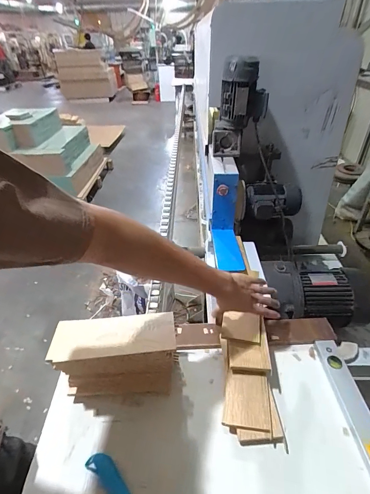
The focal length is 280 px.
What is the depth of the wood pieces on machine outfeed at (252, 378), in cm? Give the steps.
Edge pixels: (262, 320), (286, 451)
True span: about 30.1 cm
Span in pixels = sqrt((286 - 262)^2 + (451 - 320)^2) = 133 px
Depth = focal length * true span / span in pixels = 280 * 30.1 / 133 = 63.4 cm
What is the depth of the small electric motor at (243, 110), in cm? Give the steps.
Edge pixels: (251, 56), (233, 157)
True span: about 34.2 cm
Span in pixels = sqrt((251 - 233)^2 + (157 - 56)^2) = 103 px
Depth = focal length * true span / span in pixels = 280 * 34.2 / 103 = 93.0 cm
